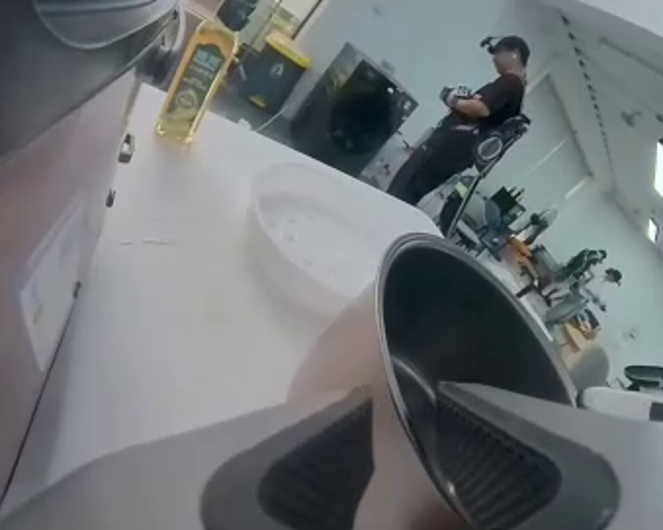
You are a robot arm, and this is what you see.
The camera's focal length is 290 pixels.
Distance of the surface at (225, 12) from the lens, in centimetres? A rough figure will do. Spell it out.
twenty-four centimetres
is the surface at (396, 126) further away than 400 centimetres from cam
True or false?
false
The surface at (212, 128) is how far from the camera, in centimetres? A rough figure will do. Spell it out.
thirty-nine centimetres
Estimate how far from the lens the surface at (343, 75) is. Give it in centimetres. A rough figure will do. Spell it out.
one hundred eighty-one centimetres
i need the depth for the surface at (552, 139)
Give it in centimetres. A rough figure will do. Spell it out.
three hundred twenty-nine centimetres
Can you tell how much farther the camera is from the surface at (581, 2) than from the surface at (221, 188), in centimetres? A rough figure will do. Spell it out.
eighty-four centimetres
How far off is the surface at (225, 12) from the surface at (396, 126), in centimetres? A rough figure will do. Spell it out.
two hundred eight centimetres
